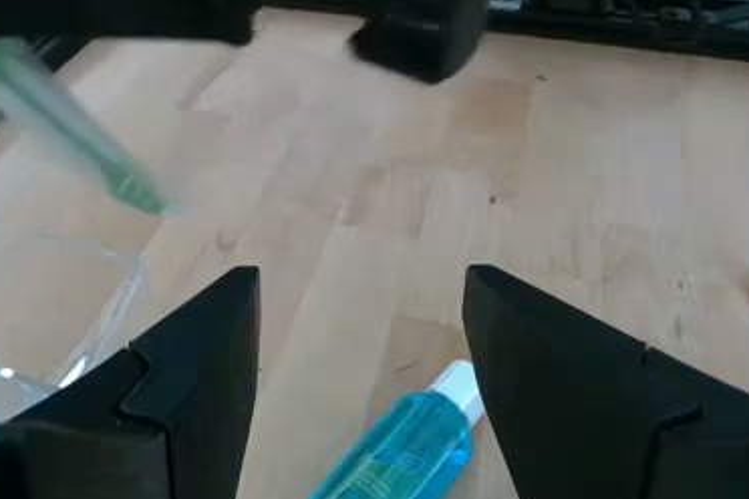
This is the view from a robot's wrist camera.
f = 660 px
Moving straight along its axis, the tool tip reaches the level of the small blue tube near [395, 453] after 10 cm.
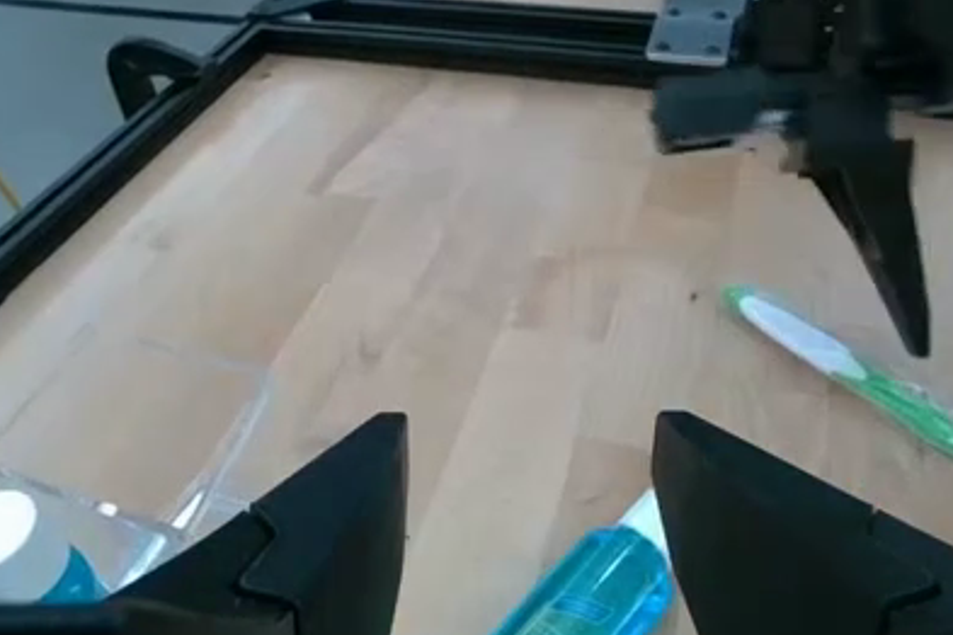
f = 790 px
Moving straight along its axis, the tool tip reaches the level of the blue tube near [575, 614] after 10 cm.
